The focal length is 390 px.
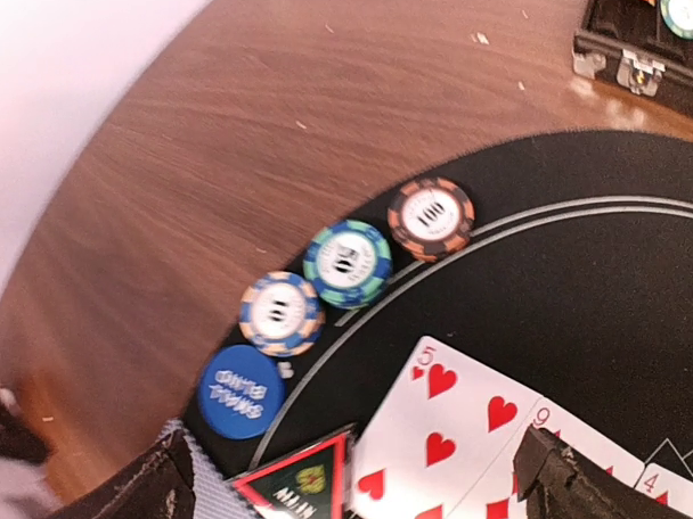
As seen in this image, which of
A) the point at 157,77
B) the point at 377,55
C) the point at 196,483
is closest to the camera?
the point at 196,483

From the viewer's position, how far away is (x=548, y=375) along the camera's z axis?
14.4 centimetres

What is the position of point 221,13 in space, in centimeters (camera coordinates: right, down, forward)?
(-14.3, -28.0, 36.3)

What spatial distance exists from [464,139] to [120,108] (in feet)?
1.17

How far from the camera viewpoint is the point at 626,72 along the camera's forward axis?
0.17 metres

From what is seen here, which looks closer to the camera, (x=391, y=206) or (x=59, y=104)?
(x=391, y=206)

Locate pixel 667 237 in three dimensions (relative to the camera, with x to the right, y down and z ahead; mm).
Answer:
(158, -10, 144)

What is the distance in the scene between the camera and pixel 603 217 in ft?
0.52

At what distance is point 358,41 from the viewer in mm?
264

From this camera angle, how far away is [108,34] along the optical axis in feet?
1.18

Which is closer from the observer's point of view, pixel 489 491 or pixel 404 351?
pixel 489 491

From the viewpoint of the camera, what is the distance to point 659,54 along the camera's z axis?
0.15 metres

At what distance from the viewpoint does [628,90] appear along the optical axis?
0.582 feet

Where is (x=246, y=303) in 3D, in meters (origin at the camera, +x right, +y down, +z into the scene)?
(-0.050, 0.022, 0.190)

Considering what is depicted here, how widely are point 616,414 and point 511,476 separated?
0.171 feet

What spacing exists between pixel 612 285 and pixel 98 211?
0.37m

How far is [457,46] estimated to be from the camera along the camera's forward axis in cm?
23.3

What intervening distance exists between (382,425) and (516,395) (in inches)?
2.33

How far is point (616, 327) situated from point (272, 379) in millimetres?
161

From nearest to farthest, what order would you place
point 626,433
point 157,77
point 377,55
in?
point 626,433, point 377,55, point 157,77

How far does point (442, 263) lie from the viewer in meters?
0.18

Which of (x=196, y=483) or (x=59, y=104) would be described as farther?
(x=59, y=104)

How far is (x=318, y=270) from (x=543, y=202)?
4.53 inches
